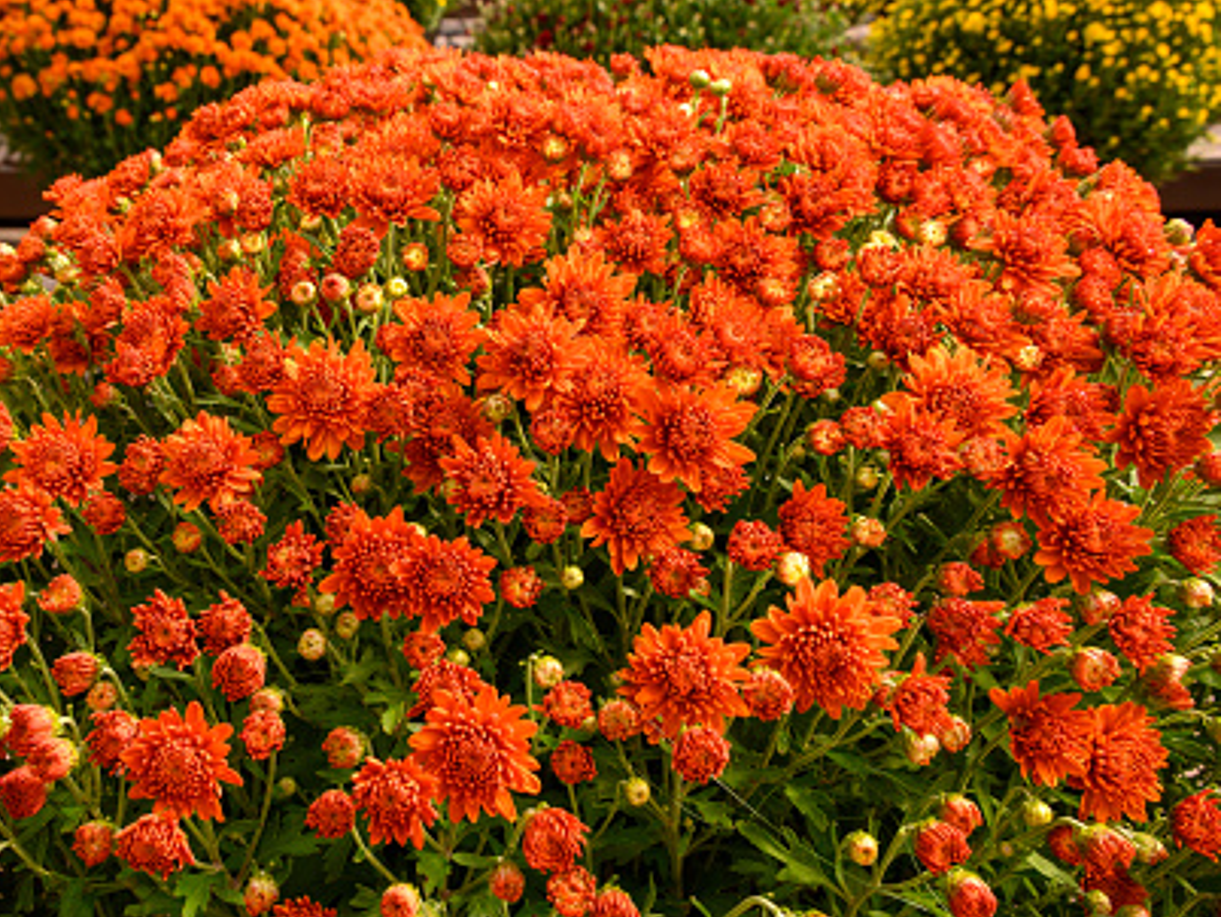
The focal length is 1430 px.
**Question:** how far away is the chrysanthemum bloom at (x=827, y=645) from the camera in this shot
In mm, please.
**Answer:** 515

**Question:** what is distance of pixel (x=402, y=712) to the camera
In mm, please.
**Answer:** 548

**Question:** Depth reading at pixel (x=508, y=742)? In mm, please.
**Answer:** 511

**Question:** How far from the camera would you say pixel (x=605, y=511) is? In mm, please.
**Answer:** 544

